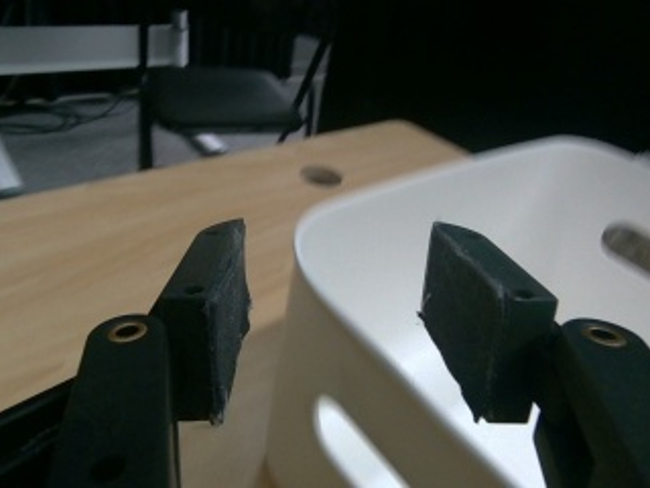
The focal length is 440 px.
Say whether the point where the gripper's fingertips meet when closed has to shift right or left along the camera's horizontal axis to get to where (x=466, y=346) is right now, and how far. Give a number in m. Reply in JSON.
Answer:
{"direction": "right", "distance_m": 0.025}

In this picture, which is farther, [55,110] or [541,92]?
[55,110]

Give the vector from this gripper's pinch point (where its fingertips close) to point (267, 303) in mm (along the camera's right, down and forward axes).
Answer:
(-46, 37, 214)

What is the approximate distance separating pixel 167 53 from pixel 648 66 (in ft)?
5.16

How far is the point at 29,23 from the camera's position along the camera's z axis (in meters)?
1.59

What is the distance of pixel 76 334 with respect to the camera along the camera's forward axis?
0.27 m

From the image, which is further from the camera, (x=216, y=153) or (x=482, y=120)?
(x=216, y=153)

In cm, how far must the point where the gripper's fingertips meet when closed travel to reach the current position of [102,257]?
28.0

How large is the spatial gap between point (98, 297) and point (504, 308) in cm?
29.4

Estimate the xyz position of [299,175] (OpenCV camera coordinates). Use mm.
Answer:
(-29, -77, 497)

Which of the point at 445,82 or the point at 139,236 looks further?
the point at 445,82

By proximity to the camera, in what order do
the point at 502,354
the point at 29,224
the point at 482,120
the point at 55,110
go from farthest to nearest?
1. the point at 55,110
2. the point at 482,120
3. the point at 29,224
4. the point at 502,354

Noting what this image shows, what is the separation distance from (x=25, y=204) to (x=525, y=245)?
0.40 m

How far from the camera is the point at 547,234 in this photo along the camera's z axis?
32.6 cm

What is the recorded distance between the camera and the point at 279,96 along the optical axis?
1.18 meters

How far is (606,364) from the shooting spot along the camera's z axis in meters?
0.06

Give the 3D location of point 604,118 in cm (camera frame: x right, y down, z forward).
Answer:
(54.3, -24.4, 89.1)

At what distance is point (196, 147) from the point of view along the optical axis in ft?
5.69

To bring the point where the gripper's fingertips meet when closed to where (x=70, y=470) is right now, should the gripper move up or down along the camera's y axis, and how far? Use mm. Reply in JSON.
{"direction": "down", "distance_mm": 16}

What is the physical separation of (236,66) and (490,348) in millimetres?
2470

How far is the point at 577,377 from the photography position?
0.210ft

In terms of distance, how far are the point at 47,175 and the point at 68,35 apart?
50.5 cm

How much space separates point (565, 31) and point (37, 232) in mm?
1016

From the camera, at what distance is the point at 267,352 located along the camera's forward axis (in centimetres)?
29.1

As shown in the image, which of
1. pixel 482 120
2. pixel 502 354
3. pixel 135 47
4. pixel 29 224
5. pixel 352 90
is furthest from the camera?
pixel 135 47

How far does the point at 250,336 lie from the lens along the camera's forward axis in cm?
30.0

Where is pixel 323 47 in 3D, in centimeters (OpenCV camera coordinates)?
(-0.4, -46.9, 105.5)
